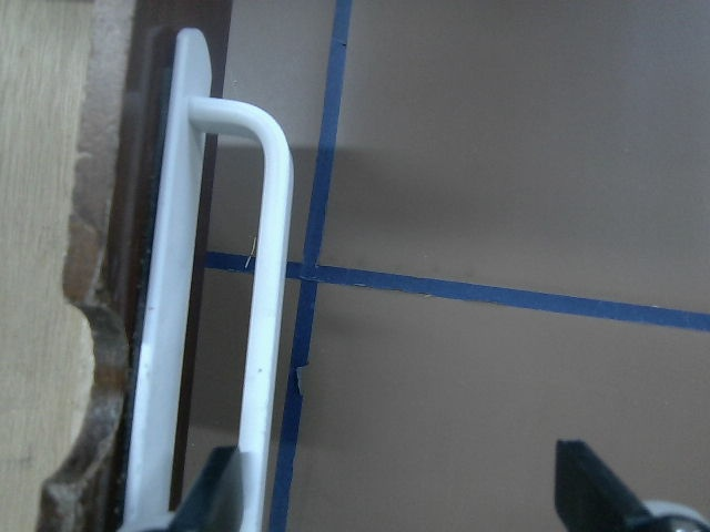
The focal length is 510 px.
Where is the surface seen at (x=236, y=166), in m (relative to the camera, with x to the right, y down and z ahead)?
(-0.075, -0.058, 0.311)

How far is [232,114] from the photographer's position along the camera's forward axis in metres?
0.149

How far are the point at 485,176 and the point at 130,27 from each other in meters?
0.219

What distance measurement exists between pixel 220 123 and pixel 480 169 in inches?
7.41

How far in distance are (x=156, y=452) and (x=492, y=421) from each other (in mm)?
199

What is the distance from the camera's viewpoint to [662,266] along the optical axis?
289mm

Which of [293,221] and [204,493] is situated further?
[293,221]

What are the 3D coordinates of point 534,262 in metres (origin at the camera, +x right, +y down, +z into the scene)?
(0.099, -0.001, 0.294)

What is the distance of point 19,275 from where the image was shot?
0.182 metres

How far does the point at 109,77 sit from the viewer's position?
12.1cm

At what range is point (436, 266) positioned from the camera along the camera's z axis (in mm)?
297

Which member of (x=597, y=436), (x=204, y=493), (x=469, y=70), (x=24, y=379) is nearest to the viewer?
(x=204, y=493)

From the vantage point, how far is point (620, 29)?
0.994 ft

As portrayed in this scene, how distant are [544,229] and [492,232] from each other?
3.0cm

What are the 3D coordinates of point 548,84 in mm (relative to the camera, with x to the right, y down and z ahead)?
(111, -105, 303)

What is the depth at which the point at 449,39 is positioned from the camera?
1.014 feet

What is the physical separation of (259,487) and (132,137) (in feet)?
0.328

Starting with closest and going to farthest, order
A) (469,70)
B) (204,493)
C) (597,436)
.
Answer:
1. (204,493)
2. (597,436)
3. (469,70)

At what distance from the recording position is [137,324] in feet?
0.441

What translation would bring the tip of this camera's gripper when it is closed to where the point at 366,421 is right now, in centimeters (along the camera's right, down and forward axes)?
(-0.8, 3.0, 13.3)

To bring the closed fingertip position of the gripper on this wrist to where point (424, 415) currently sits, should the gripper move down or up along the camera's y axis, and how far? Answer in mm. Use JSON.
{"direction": "down", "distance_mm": 26}

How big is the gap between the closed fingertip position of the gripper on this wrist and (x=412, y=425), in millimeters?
136

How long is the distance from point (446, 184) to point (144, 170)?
20.1 centimetres

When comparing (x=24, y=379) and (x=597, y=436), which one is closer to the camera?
(x=24, y=379)

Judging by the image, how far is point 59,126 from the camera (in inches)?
7.36

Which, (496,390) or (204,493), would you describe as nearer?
(204,493)

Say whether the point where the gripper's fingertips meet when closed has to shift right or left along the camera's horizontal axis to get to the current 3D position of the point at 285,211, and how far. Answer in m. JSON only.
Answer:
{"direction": "left", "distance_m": 0.033}
